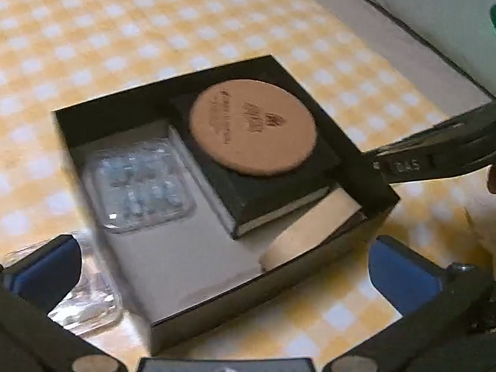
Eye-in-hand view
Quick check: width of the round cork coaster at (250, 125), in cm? ~9.7 centimetres
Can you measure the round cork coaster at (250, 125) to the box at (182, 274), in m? ~0.121 metres
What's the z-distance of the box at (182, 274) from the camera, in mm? ~301 millimetres
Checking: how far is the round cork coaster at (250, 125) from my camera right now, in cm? ~33.2 centimetres
